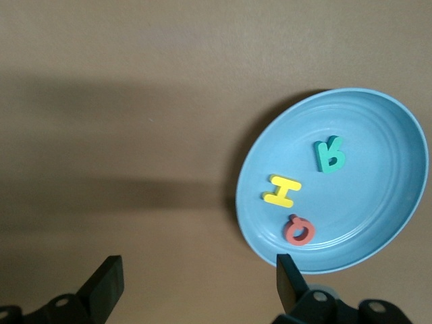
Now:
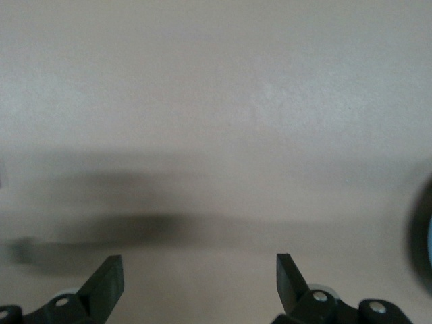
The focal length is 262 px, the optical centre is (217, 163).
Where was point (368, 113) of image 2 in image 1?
[173, 33]
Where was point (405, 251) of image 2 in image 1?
[221, 203]
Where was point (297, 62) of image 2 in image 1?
out of view
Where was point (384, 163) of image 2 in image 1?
[196, 101]
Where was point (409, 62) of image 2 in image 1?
out of view
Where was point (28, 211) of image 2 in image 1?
out of view
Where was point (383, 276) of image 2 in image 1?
[197, 228]
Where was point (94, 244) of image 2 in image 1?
out of view
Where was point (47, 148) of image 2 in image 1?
out of view
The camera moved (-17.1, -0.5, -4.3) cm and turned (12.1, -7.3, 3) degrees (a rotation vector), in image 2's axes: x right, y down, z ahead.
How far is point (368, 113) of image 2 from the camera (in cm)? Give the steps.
Match in image 1: (173, 33)
Lens distortion: small
Without the rotation = (173, 33) rotated by (-12.1, 7.3, -3) degrees = (204, 99)
Disparity in x = 204 - 368 = -164 px
Pixels from centre = 204 - 217 = -13 px
Depth = (focal length × move right - pixels from centre × move ahead) / disparity = (262 × (-17.1) - (-13) × (-4.3)) / (-164) = (-4480.2 - 55.9) / (-164) = -4536.1 / (-164) = 27.7 cm
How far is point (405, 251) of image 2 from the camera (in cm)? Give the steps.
Match in image 1: (221, 203)
Lens distortion: small
Without the rotation = (221, 203) rotated by (-12.1, 7.3, -3) degrees = (260, 262)
Disparity in x = 260 - 405 = -145 px
Pixels from centre = 260 - 217 = 43 px
Depth = (focal length × move right - pixels from centre × move ahead) / disparity = (262 × (-17.1) - 43 × (-4.3)) / (-145) = (-4480.2 - (-184.9)) / (-145) = -4295.3 / (-145) = 29.6 cm
